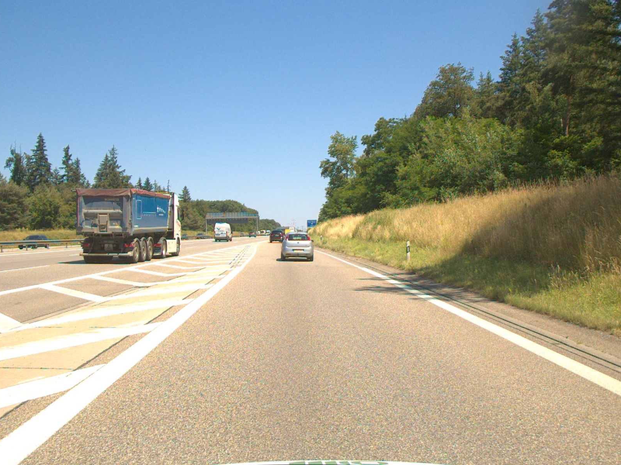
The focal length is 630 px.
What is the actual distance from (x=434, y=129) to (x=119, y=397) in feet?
218

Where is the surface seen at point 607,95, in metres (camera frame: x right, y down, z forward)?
(18.71, -8.22, 39.60)

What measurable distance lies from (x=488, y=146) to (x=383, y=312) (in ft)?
145

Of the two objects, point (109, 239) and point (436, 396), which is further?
point (109, 239)

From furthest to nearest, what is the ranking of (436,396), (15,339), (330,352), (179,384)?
(15,339) → (330,352) → (179,384) → (436,396)

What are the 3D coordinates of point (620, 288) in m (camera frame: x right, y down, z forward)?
(5.64, 0.98, 11.43)

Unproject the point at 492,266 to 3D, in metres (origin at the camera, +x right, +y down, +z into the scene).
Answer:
(5.47, 0.98, 18.90)

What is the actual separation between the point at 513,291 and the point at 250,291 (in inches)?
255

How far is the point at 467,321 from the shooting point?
432 inches

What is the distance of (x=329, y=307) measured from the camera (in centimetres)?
1307

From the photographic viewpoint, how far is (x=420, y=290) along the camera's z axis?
16860mm

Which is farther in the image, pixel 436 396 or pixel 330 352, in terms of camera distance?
pixel 330 352

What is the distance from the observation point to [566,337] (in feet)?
30.3

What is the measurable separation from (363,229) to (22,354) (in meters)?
44.8

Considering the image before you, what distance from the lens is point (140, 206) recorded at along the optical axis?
29798mm

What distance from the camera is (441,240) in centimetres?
2739

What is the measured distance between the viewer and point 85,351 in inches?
317

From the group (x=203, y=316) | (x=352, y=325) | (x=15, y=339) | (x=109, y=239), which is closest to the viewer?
(x=15, y=339)

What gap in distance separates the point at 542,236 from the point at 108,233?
18.2 metres

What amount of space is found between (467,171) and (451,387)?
153 ft

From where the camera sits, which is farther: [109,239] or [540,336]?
[109,239]

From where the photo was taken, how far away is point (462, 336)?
928cm

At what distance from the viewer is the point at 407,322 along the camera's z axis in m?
10.7
